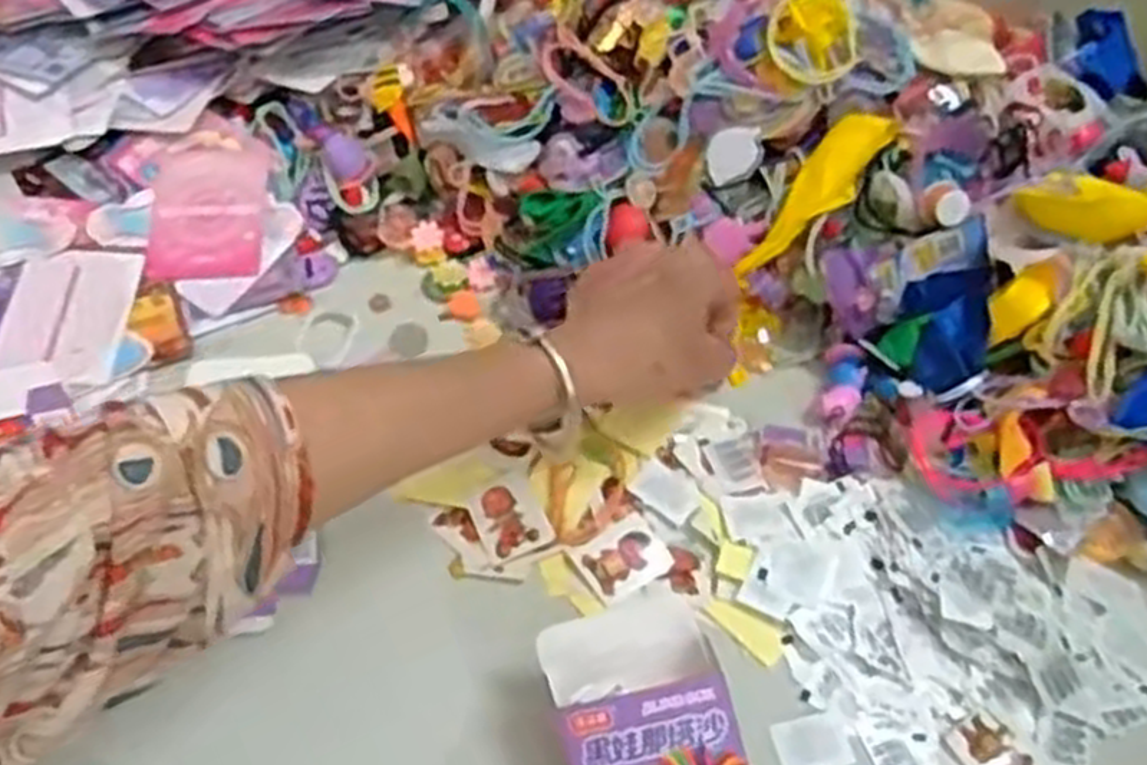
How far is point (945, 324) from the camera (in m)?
0.513
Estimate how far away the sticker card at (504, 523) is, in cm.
50.8
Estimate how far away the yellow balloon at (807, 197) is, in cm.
54.0
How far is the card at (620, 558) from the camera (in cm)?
50.2
